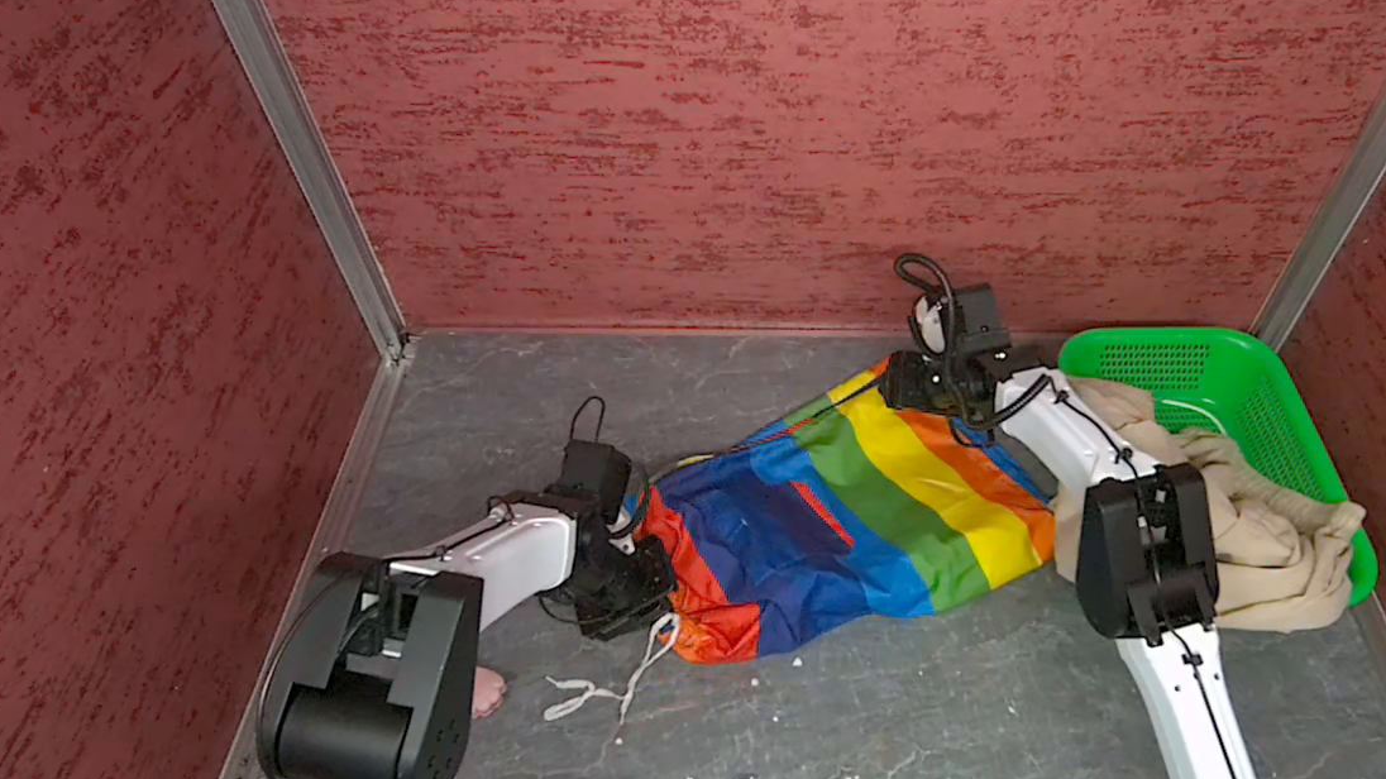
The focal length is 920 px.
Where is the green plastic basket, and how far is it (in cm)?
(1227, 382), 109.7 cm
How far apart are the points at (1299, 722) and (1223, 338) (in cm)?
45.2
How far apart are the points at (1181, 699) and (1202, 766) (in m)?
0.050
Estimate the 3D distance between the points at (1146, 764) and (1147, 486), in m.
0.324
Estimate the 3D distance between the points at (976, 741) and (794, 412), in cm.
45.0
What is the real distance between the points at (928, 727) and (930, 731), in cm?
0.6
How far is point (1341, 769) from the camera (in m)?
0.880
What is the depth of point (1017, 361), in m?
0.876
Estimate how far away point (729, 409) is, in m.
1.167
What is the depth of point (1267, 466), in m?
1.074
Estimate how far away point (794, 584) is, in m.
0.921
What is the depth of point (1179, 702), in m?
0.695
